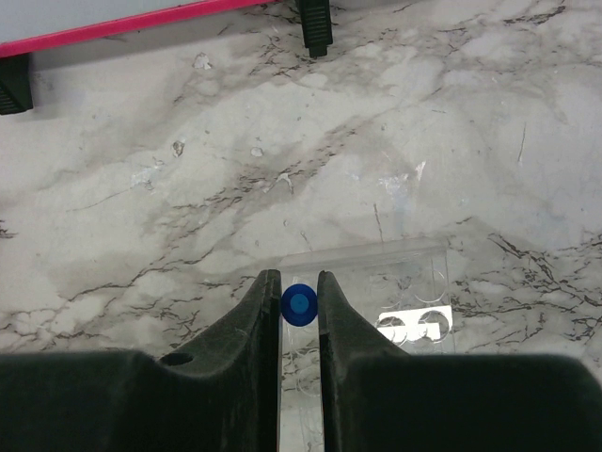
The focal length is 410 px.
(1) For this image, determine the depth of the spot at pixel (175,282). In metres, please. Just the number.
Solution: 0.221
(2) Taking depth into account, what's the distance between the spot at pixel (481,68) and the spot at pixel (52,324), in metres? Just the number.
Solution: 0.265
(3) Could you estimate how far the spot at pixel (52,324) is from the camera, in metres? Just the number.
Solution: 0.228
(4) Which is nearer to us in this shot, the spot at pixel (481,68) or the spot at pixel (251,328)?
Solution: spot at pixel (251,328)
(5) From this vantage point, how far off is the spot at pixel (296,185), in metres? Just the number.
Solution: 0.212
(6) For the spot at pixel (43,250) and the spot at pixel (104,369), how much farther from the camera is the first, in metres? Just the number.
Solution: 0.190
